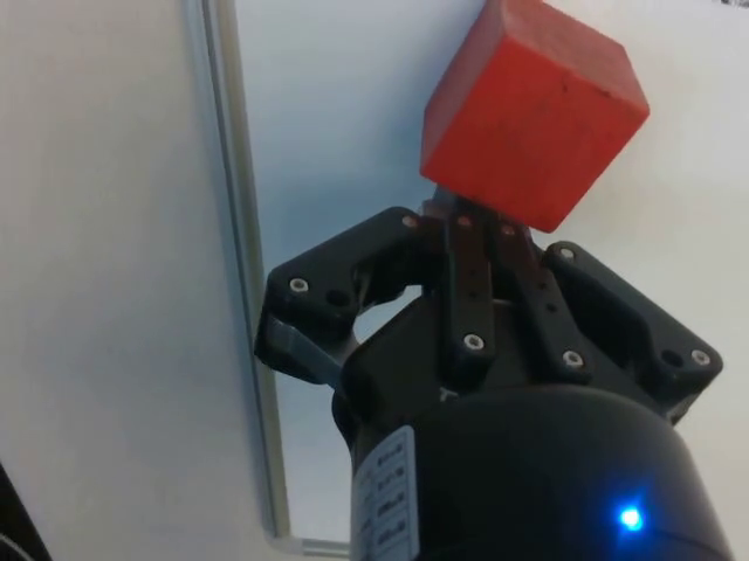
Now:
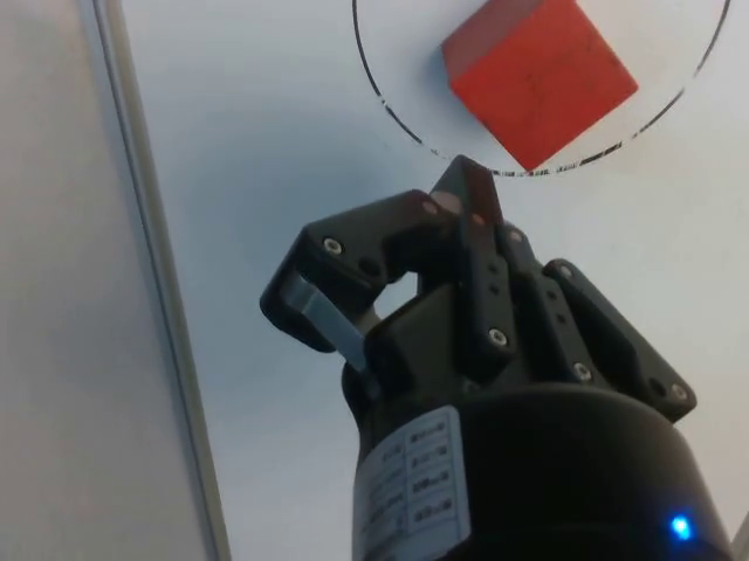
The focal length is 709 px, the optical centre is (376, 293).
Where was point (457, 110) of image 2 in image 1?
out of view
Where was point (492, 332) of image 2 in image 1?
moved
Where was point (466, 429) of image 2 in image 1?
on the gripper
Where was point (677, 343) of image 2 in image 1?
out of view
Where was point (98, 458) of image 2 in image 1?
[119, 379]
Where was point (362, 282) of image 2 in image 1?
moved
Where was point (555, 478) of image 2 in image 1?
on the gripper
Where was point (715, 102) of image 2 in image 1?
out of view
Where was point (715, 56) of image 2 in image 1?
out of view
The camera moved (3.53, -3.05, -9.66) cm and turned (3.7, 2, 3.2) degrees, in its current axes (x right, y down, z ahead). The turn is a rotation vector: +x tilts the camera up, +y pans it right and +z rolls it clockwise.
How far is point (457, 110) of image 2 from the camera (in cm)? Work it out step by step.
In image 1: out of view, so can't triangulate
Estimated depth: about 31.7 cm
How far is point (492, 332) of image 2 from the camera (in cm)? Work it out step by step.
In image 1: it moved, so can't triangulate
Estimated depth: about 14.3 cm
